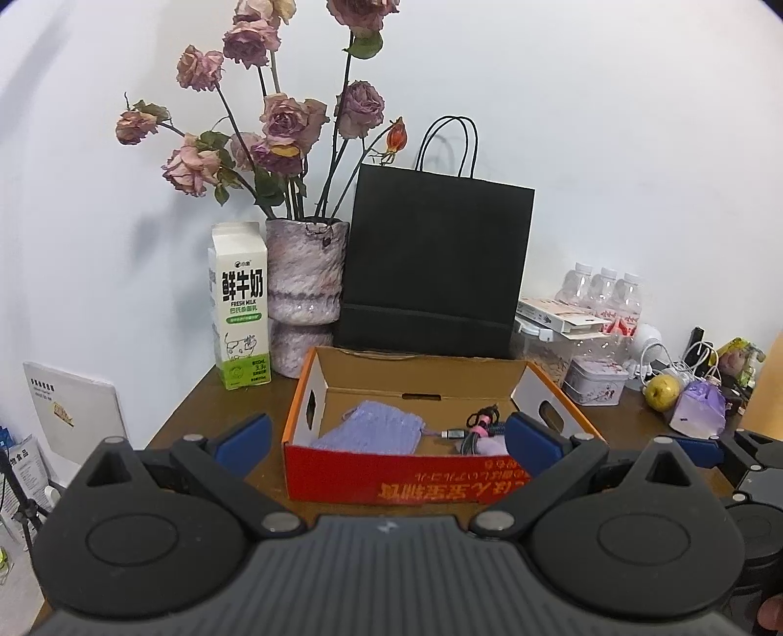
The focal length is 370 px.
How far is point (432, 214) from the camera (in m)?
0.484
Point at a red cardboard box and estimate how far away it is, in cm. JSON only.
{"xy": [441, 389], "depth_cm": 53.5}
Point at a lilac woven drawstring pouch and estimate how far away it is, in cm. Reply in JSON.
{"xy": [379, 429], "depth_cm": 42.3}
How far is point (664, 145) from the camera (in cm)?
52.4
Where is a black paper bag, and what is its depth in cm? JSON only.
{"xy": [436, 246], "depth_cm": 49.6}
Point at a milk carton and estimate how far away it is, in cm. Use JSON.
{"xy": [238, 252], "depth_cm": 44.1}
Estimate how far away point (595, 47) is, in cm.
46.5
